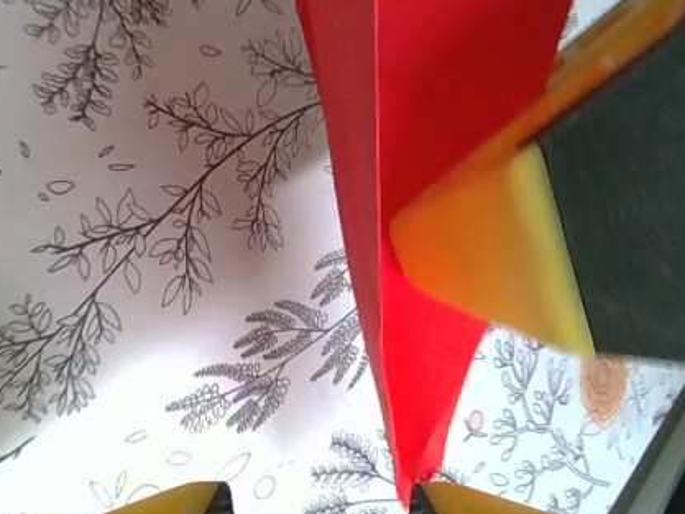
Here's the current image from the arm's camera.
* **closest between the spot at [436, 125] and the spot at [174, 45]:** the spot at [436, 125]
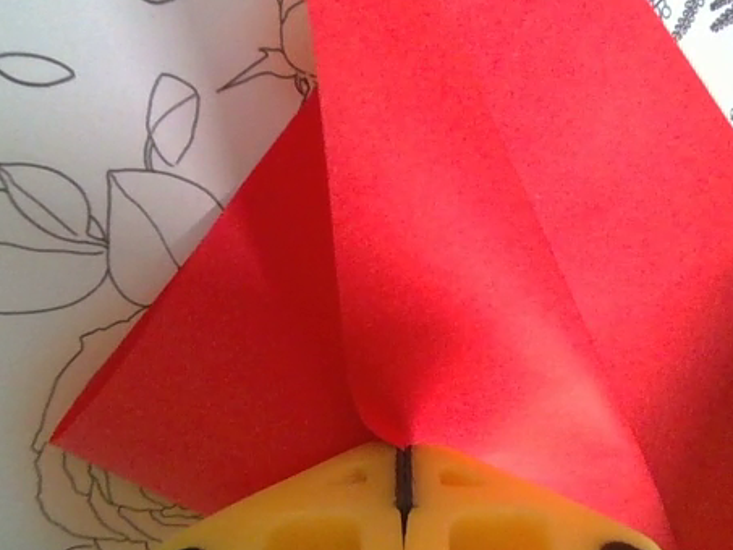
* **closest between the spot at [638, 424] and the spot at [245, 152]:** the spot at [245, 152]
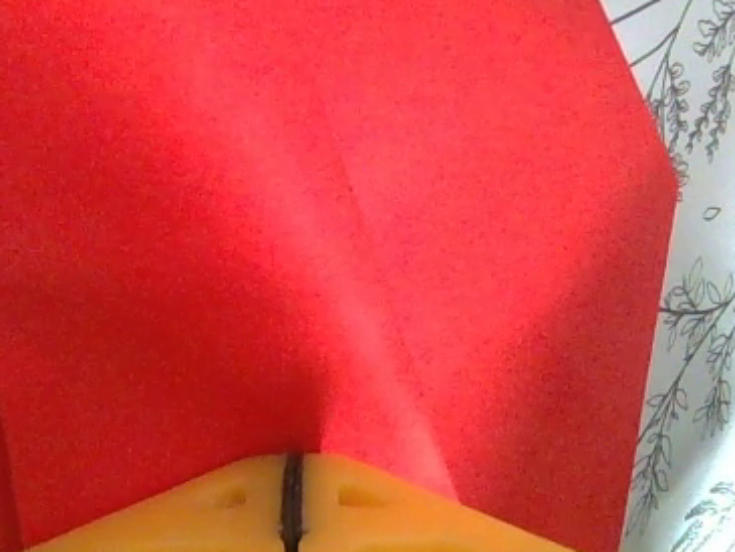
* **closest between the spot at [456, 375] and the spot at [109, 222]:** the spot at [109, 222]
